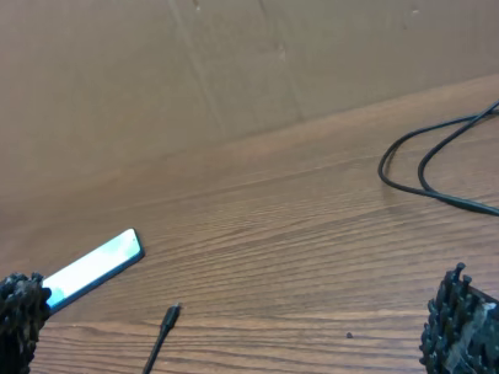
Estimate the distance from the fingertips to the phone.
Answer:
About 17.5 inches from the phone.
